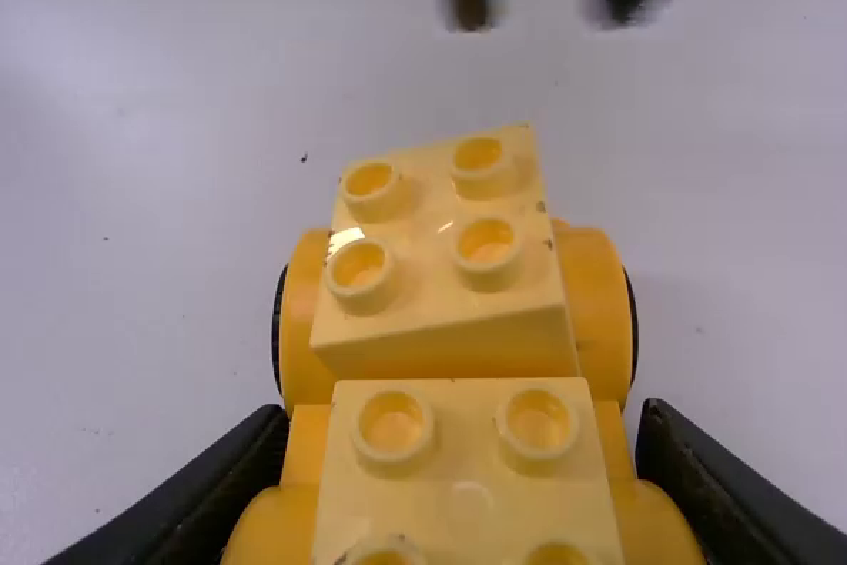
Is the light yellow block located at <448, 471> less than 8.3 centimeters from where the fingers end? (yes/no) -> Yes
